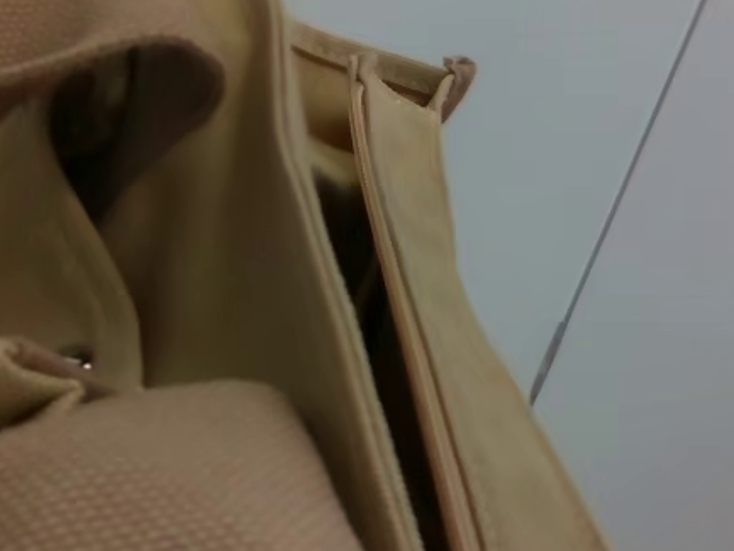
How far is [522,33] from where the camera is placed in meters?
0.662

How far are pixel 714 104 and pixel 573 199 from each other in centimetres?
9.4

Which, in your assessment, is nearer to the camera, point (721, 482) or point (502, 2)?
point (721, 482)

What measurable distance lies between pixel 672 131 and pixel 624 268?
82 millimetres

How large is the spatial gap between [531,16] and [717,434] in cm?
29.1

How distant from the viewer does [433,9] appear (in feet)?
2.368

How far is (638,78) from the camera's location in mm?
602

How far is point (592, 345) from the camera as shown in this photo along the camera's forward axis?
58.4cm

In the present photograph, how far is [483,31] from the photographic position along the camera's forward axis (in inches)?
26.93

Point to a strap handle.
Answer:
(116, 509)

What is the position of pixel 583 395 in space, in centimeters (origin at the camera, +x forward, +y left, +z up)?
(58.0, -12.4, -6.9)

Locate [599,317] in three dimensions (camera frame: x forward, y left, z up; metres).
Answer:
(0.585, -0.134, -0.024)

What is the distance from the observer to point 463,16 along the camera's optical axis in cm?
70.0

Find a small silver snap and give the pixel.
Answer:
(80, 358)

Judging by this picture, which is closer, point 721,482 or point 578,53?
point 721,482

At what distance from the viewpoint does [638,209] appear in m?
0.586

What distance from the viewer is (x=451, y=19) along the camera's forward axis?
0.707 metres

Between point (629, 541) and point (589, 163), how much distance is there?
8.65 inches
